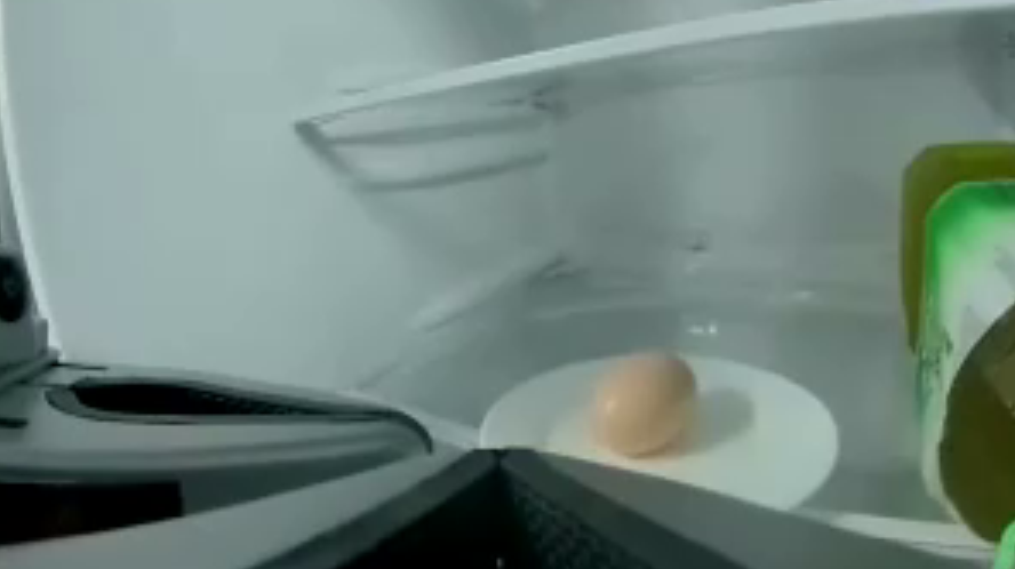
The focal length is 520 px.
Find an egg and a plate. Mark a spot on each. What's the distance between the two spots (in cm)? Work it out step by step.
Egg: pixel (649, 395), depth ≈ 19.9 cm
Plate: pixel (762, 440), depth ≈ 19.8 cm
Difference across the image ≈ 5.6 cm
Depth difference = 19.9 - 19.8 = 0.1 cm
Distance = sqrt(difference across the image^2 + depth difference^2) = sqrt(5.6^2 + 0.1^2) = 5.6 cm
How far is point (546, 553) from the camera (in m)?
0.085
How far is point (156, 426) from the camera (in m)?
0.084
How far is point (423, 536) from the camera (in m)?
0.080
